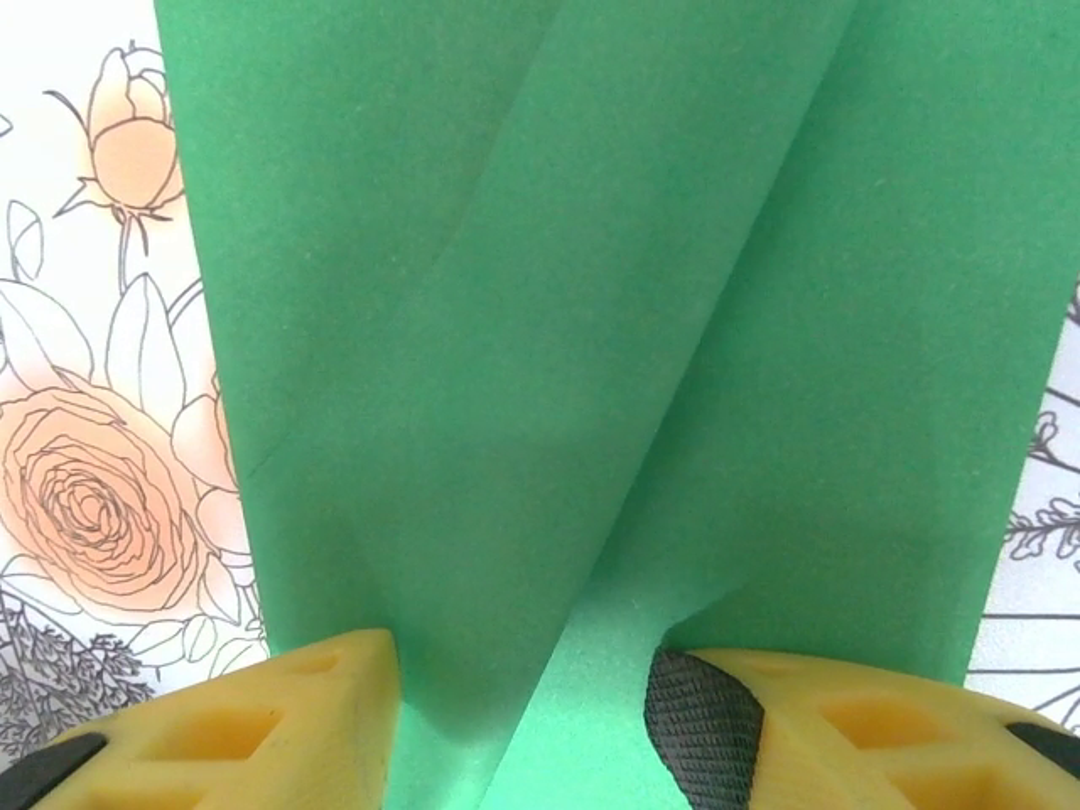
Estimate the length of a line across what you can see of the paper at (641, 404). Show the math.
Physical size ≈ 8.6 cm
Opposite edges: (226, 404), (1036, 404)
Size in the image = 1036 − 226 = 810 px
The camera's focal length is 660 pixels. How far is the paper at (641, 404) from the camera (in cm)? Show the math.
Distance = focal length × physical size / size in the image = 660 × 8.6 / 810 = 7.0 cm
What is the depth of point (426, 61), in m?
0.064
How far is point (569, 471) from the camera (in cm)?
7.6
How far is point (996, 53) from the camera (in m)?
0.052
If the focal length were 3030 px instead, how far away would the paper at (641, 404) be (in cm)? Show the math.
Distance = focal length × physical size / size in the image = 3030 × 8.6 / 810 = 32.2 cm
